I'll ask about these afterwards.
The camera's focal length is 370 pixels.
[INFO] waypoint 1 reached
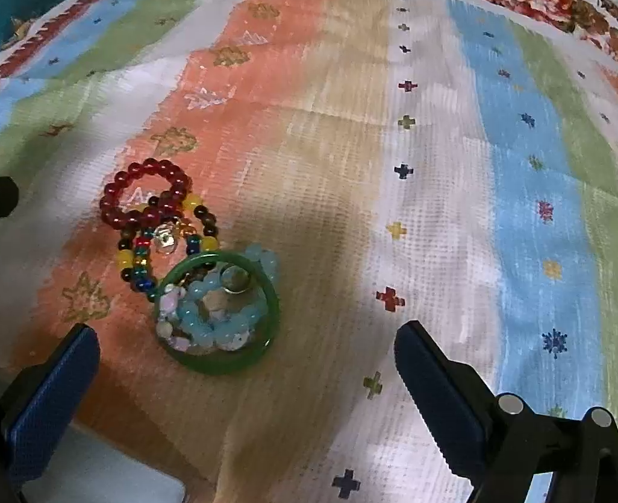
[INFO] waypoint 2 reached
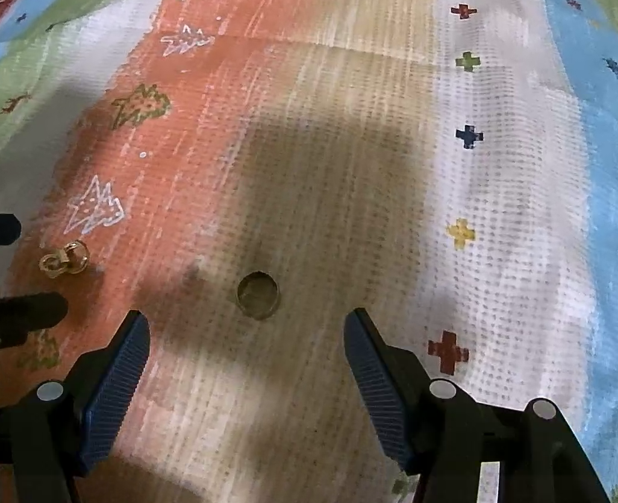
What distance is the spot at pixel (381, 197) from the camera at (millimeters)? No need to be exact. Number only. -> 173
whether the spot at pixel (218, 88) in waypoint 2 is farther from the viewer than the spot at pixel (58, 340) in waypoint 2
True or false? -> True
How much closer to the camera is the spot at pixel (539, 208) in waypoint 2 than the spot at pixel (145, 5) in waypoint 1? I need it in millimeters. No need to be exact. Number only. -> 279
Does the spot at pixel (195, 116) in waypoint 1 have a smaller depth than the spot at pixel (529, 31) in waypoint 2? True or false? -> False
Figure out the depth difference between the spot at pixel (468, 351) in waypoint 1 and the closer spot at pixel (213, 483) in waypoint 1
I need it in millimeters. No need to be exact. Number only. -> 44
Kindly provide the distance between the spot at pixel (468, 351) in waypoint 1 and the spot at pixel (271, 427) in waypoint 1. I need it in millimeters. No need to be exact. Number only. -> 127
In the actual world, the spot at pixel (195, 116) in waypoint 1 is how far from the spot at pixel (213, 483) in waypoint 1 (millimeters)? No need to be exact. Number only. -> 292
